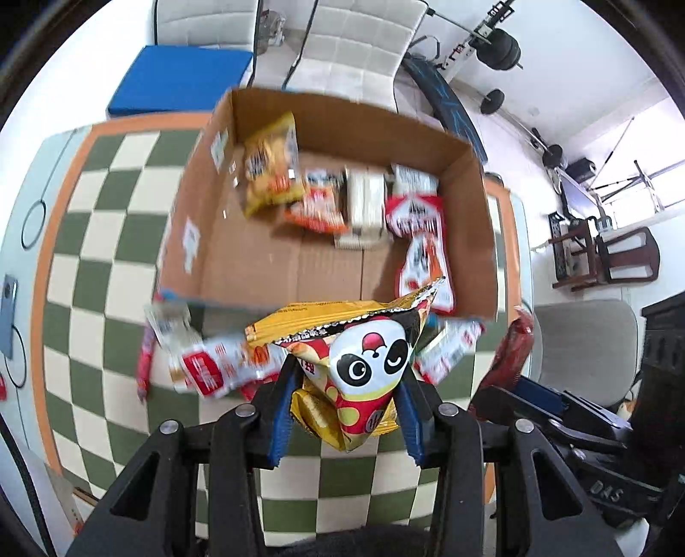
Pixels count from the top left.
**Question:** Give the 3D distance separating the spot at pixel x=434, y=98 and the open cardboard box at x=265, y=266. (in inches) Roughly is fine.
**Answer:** Just about 60 inches.

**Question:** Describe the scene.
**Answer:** A robot gripper holds a shiny snack bag with a panda face above a green and white checkered table. An open cardboard box with several packaged snacks sits on the table, and more packets lie around it. White chairs, barbells and a wooden chair are visible in the background.

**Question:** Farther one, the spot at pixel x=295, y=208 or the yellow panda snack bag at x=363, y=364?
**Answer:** The farther one is the spot at pixel x=295, y=208.

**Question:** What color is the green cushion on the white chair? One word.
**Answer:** Blue

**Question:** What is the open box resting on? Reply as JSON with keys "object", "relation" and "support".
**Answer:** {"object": "open cardboard box", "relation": "on", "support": "table with a checkered top"}

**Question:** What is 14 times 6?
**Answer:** 14 times 6 is 84.

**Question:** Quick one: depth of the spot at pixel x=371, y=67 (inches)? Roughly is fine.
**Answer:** 30 inches, roughly.

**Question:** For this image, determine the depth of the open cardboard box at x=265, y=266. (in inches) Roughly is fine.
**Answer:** The open cardboard box at x=265, y=266 sits about 12 inches away.

